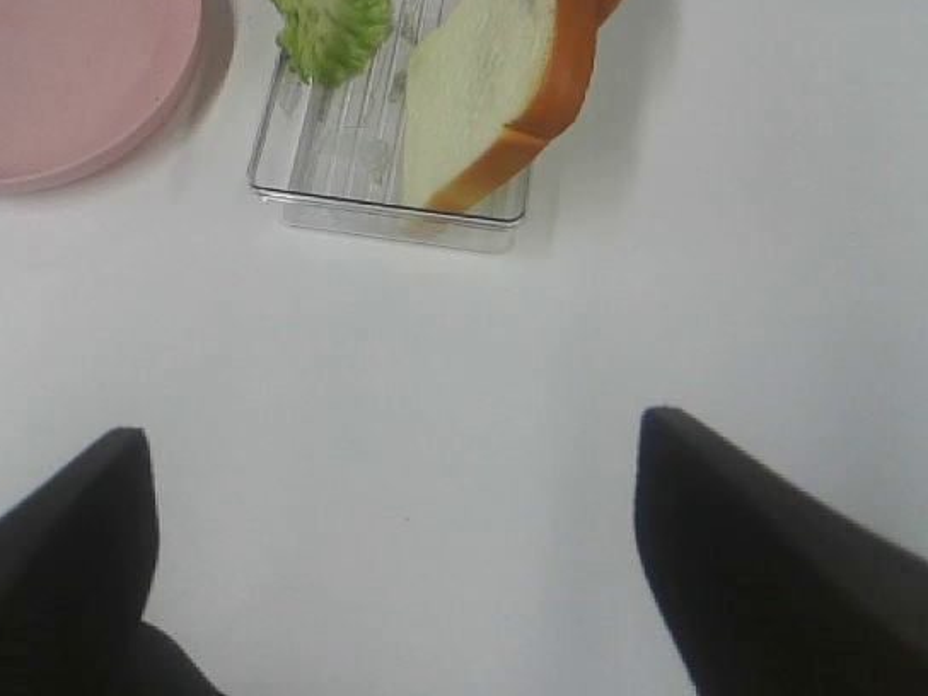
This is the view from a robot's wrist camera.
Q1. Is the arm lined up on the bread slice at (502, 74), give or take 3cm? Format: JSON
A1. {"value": false}

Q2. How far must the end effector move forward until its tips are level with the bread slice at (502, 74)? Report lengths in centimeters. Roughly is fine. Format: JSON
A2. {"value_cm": 25}

